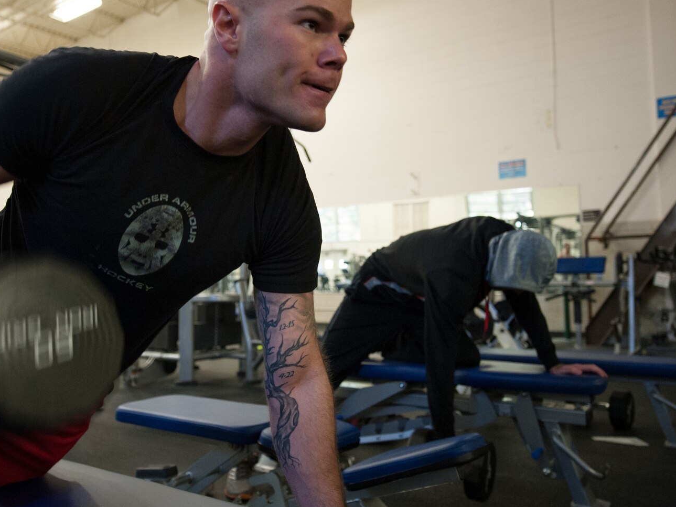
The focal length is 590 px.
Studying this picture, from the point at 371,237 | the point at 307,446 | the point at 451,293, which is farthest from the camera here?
the point at 371,237

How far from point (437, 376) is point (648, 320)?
5.35 meters

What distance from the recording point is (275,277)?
1033 mm

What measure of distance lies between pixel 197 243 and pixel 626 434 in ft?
10.1

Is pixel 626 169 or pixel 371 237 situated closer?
pixel 626 169

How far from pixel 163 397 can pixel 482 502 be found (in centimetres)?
117

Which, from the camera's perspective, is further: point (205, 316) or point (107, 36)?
point (107, 36)

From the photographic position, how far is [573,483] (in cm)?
218

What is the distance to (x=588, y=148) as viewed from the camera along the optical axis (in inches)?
264

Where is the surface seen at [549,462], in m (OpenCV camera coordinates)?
(0.80, 0.80, 2.33)

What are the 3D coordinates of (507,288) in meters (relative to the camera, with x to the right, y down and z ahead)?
(0.68, 0.14, 2.45)

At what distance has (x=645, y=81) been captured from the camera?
642 centimetres

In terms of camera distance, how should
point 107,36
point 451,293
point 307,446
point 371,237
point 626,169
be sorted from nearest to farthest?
1. point 307,446
2. point 451,293
3. point 626,169
4. point 371,237
5. point 107,36

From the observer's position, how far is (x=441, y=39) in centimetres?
765

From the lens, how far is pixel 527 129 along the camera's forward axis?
23.0ft

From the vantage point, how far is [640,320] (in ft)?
21.5

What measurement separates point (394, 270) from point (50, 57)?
192 centimetres

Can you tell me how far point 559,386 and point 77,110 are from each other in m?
2.03

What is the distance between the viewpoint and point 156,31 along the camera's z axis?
34.2ft

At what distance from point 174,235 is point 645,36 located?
22.7 feet

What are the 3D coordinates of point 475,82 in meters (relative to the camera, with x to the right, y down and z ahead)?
(1.68, -2.10, 7.36)

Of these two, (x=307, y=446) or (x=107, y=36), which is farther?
(x=107, y=36)

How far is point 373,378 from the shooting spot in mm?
2700
